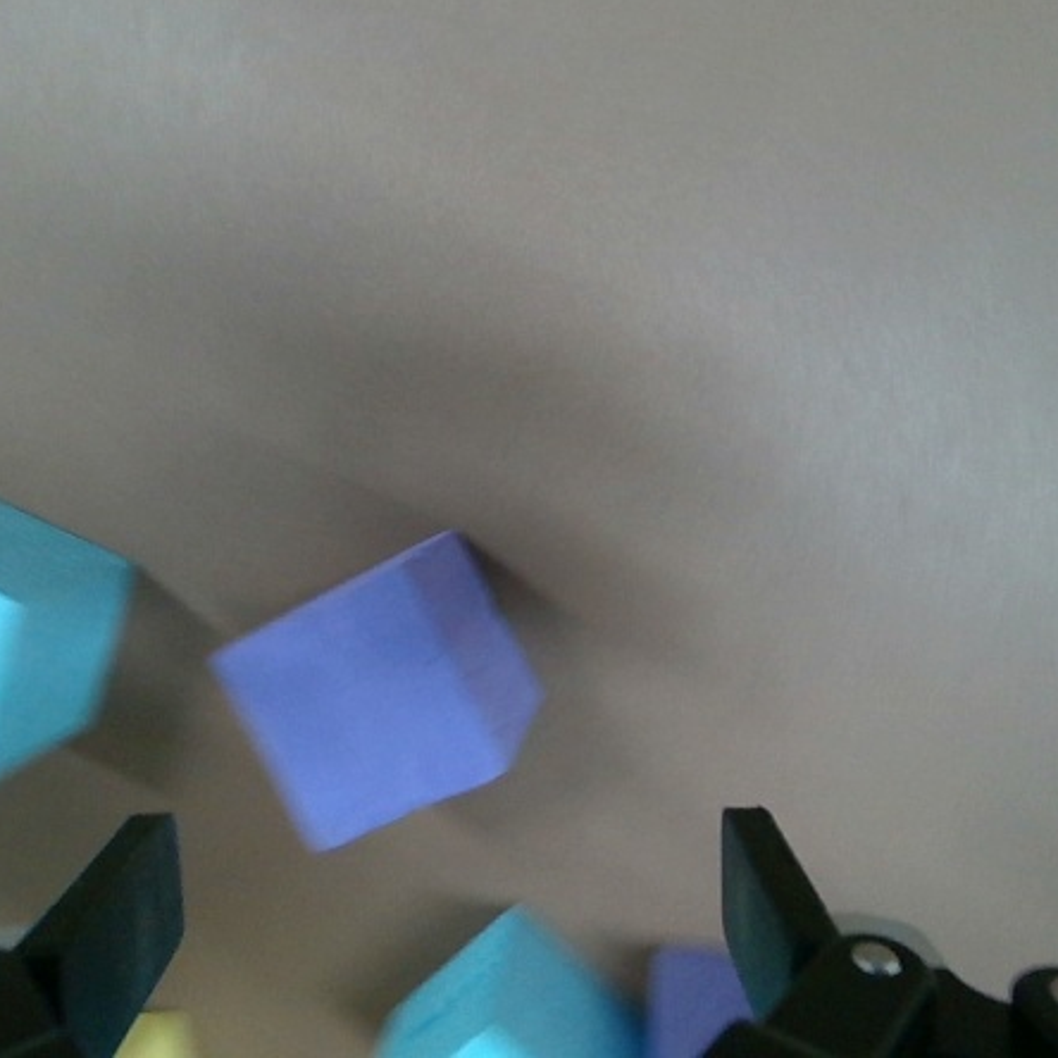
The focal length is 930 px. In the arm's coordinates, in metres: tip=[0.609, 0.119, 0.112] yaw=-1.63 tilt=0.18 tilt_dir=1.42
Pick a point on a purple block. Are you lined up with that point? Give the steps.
Purple block: pixel (694, 997)
Going straight down, the gripper lands at: (544, 648)
Error right in the image ≈ 0.046 m
Error up in the image ≈ -0.098 m
Image right, in the arm's axes = (cos(yaw), sin(yaw)) = (cos(-1.63), sin(-1.63)) = (-0.059, -0.998)
Image up, in the arm's axes = (-sin(yaw), cos(yaw)) = (0.998, -0.059)
Move = error right × image right + error up × image up = 0.046 × (-0.059, -0.998) + (-0.098) × (0.998, -0.059) = (-0.101, -0.040) m
New position = tip + move = (0.609, 0.119) + (-0.101, -0.040) = (0.508, 0.079) m
Distance to move = √((-0.101)² + (-0.040)²) = 0.109 m
Lined up (within 0.02 m)? 0.109 ≥ 0.02, so no
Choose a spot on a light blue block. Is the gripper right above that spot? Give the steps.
Light blue block: pixel (515, 997)
Going straight down, the gripper lands at: (544, 648)
Error right in the image ≈ -0.005 m
Error up in the image ≈ -0.095 m
Image right, in the arm's axes = (cos(yaw), sin(yaw)) = (cos(-1.63), sin(-1.63)) = (-0.059, -0.998)
Image up, in the arm's axes = (-sin(yaw), cos(yaw)) = (0.998, -0.059)
Move = error right × image right + error up × image up = -0.005 × (-0.059, -0.998) + (-0.095) × (0.998, -0.059) = (-0.095, 0.011) m
New position = tip + move = (0.609, 0.119) + (-0.095, 0.011) = (0.514, 0.130) m
Distance to move = √((-0.095)² + 0.011²) = 0.096 m
Lined up (within 0.02 m)? 0.096 ≥ 0.02, so no
